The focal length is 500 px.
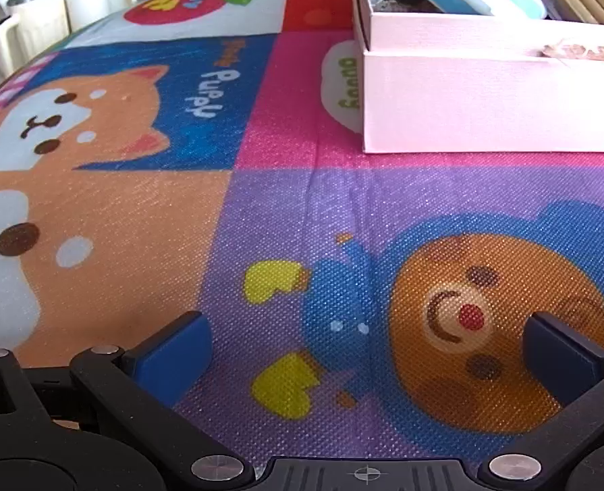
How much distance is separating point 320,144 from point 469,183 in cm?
7.5

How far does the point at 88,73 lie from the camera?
33.3 centimetres

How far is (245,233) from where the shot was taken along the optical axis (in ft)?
0.650

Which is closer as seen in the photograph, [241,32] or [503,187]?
[503,187]

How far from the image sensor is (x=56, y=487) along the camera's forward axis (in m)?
0.057

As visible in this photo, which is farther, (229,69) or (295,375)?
(229,69)

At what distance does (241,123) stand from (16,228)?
5.09 inches

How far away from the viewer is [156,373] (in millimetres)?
112

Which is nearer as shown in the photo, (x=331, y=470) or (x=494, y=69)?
(x=331, y=470)

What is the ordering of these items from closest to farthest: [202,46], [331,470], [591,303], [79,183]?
[331,470], [591,303], [79,183], [202,46]

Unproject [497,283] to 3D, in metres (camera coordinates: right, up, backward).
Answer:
(0.068, -0.014, -0.168)

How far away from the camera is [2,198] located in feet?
0.730

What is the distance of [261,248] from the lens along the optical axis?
0.191 meters

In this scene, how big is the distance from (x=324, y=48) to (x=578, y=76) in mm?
189

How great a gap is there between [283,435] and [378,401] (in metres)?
0.029

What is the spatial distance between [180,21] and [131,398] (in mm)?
386

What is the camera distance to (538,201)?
7.83 inches

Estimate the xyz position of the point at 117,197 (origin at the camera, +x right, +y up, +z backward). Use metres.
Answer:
(-0.085, 0.020, -0.220)

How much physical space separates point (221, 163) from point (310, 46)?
0.495 ft

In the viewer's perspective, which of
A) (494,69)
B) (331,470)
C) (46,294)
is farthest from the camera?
(494,69)

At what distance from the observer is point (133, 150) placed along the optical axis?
0.249 meters

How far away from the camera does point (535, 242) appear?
18.1 centimetres

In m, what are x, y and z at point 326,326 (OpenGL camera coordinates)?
(0.008, -0.026, -0.162)
